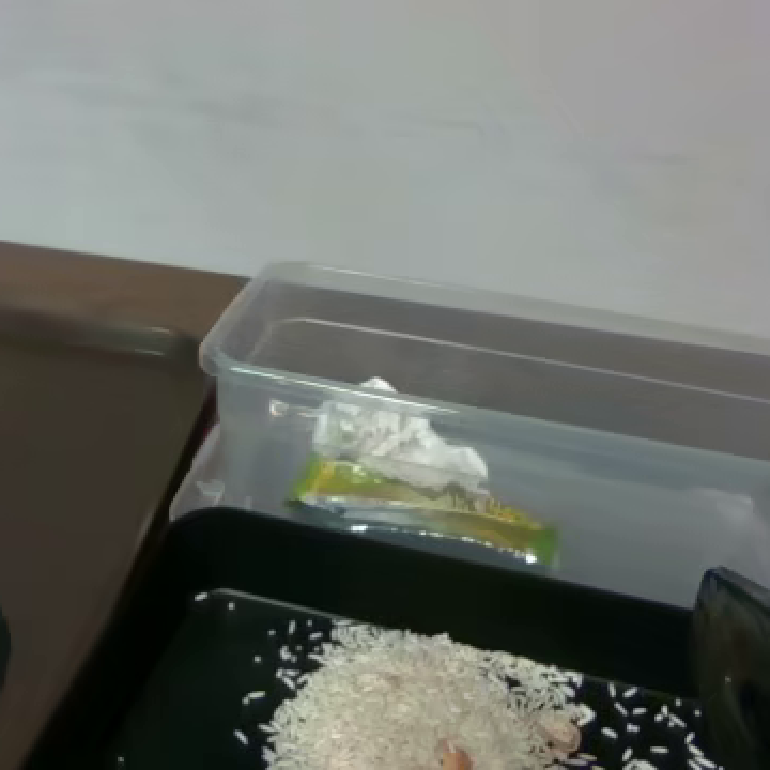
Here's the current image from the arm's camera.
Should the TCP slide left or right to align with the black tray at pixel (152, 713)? The black tray at pixel (152, 713)? left.
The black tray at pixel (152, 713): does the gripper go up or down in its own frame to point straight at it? Shift down.
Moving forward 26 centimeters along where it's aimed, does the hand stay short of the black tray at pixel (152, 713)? No
